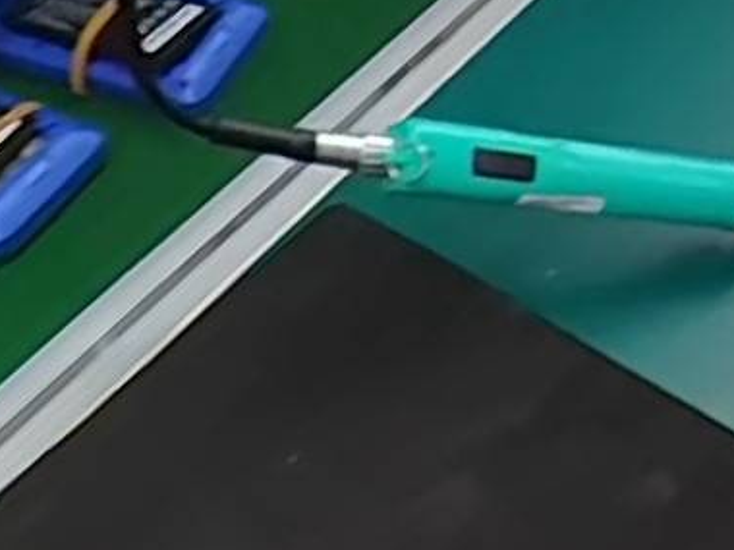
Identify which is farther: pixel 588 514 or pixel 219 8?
pixel 219 8

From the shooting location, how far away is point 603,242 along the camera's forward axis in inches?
20.30

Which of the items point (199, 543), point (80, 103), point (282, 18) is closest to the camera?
point (199, 543)

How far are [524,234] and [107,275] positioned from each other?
0.269 meters

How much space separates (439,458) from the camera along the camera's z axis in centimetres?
48.8

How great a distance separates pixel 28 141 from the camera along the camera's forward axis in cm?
59.5

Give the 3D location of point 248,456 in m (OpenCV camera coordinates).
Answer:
(-0.045, 0.069, 0.484)

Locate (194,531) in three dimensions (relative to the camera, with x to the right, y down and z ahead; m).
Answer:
(-0.063, 0.094, 0.468)

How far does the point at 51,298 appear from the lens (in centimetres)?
68.5

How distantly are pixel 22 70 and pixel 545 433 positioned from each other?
325mm

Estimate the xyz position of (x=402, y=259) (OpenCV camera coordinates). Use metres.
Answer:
(0.016, -0.007, 0.546)

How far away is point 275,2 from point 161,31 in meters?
0.176

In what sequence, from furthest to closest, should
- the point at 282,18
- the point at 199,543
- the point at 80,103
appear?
the point at 282,18, the point at 80,103, the point at 199,543

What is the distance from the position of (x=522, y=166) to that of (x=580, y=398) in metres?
0.096

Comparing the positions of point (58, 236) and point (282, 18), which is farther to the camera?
point (282, 18)

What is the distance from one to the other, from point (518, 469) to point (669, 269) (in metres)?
0.112

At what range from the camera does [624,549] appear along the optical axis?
1.537 feet

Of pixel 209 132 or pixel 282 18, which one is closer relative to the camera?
pixel 209 132

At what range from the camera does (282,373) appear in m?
0.503

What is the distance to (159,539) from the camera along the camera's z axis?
18.38 inches

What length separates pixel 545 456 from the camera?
48.8cm

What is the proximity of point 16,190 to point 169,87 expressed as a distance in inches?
3.60

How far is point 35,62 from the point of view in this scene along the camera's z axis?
0.641 m
